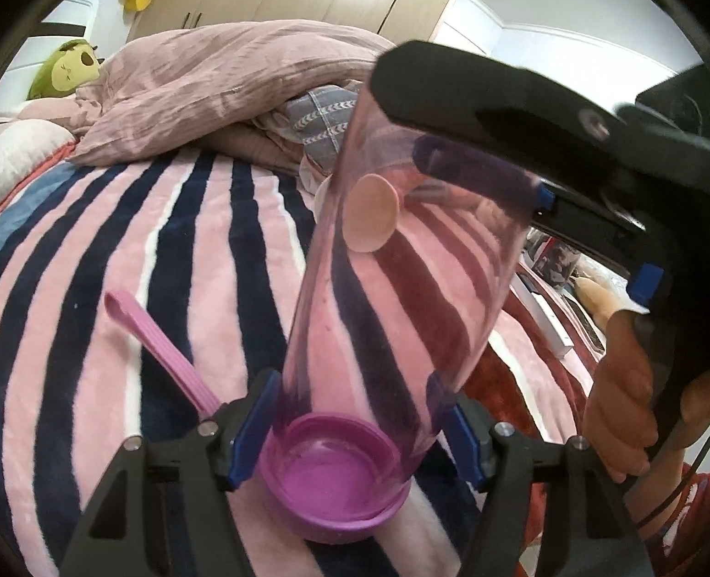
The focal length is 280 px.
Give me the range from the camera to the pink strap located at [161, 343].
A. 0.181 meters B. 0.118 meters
B.
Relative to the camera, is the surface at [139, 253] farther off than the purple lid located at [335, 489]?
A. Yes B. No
A.
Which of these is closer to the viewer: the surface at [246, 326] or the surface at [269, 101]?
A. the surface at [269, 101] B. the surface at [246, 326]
B.
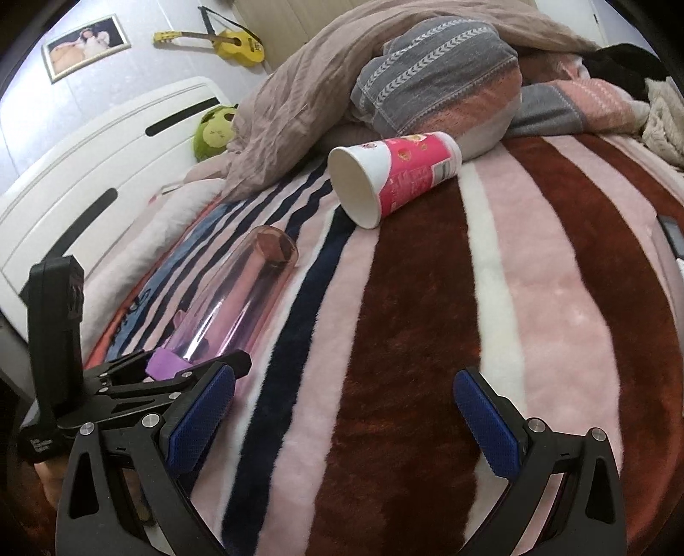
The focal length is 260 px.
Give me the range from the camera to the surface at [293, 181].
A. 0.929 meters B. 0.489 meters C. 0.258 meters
B.
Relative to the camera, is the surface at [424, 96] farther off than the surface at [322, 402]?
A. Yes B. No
A.
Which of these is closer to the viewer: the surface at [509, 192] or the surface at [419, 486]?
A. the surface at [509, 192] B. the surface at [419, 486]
B.
